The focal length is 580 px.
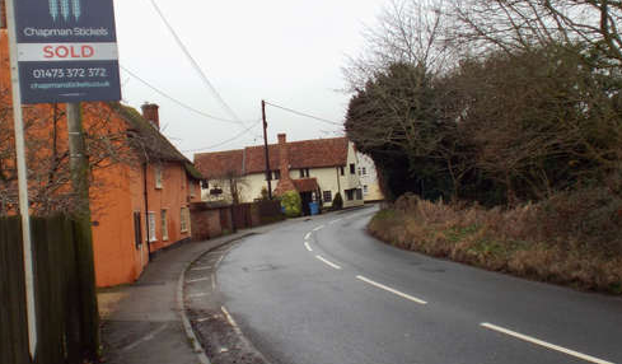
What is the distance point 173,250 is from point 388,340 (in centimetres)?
2086

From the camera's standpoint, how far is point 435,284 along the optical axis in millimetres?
12807

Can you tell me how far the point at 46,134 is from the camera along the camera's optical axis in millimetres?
12164

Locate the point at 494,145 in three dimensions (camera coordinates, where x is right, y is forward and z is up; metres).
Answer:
(5.08, 16.59, 0.99)

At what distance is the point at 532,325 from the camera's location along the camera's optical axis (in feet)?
28.5

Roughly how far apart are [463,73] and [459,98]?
16.0 feet

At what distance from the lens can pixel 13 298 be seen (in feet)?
12.1

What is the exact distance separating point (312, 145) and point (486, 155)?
56.2m

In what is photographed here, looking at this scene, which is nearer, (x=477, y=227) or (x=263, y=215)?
(x=477, y=227)

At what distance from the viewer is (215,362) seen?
26.3ft

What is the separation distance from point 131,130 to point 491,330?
26.2ft

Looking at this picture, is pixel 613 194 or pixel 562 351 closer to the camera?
pixel 562 351

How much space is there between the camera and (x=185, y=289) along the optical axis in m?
15.1

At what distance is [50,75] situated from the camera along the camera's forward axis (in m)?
5.41

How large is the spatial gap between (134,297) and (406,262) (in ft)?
25.1

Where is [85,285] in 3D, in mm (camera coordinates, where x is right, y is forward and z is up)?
(-3285, 8312, -1512)

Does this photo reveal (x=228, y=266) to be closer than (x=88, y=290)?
No

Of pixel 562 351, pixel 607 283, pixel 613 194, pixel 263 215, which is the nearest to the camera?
pixel 562 351

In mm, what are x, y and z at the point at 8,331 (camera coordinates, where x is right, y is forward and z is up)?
(-1844, 3437, -910)

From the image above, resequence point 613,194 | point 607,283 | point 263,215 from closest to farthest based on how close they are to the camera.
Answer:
1. point 607,283
2. point 613,194
3. point 263,215

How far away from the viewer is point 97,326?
8496mm

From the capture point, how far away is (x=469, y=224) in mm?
19380

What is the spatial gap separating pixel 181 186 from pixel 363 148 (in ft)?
33.8
